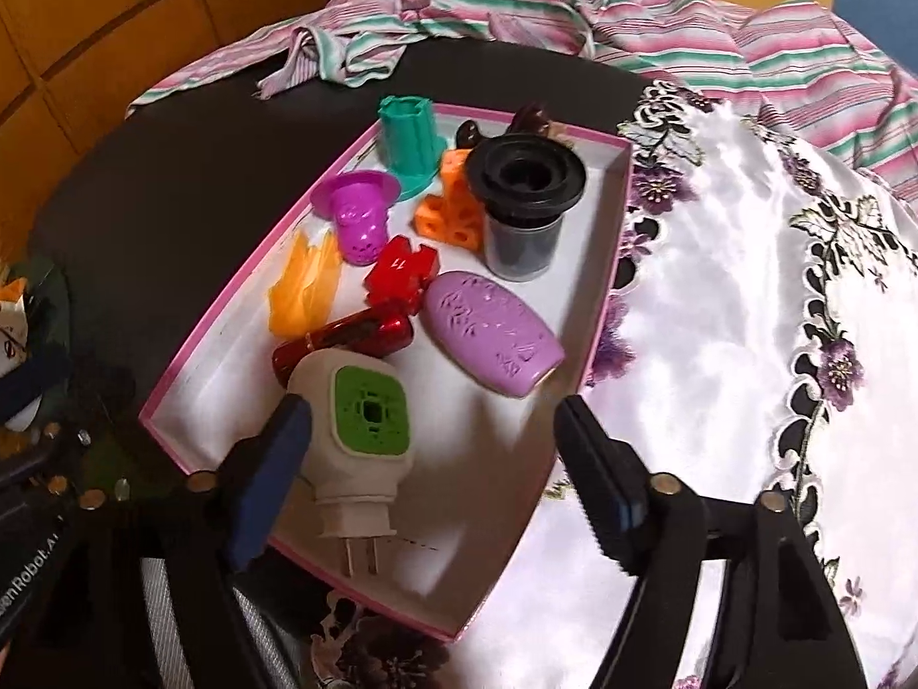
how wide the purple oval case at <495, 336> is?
That'd be about 4.1 centimetres.
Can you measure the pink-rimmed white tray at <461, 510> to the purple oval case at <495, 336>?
The distance is about 7.8 centimetres.
